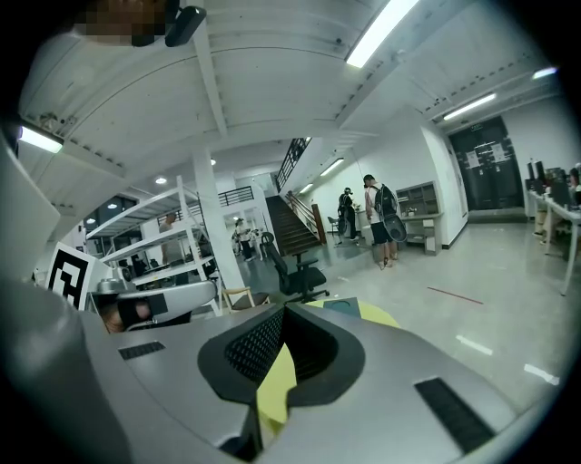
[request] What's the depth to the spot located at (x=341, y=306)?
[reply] 0.49 meters
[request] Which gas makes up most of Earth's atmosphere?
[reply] Nitrogen
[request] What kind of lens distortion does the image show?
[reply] It has a strong fisheye look, with curved lines and dark corners.
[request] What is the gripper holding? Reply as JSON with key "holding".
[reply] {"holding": null}
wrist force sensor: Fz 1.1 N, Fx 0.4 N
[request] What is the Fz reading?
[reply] 1.1 N
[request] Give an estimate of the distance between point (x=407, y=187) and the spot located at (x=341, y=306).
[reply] 2.98 meters
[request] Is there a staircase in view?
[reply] Yes, a staircase with railings is visible in the background.
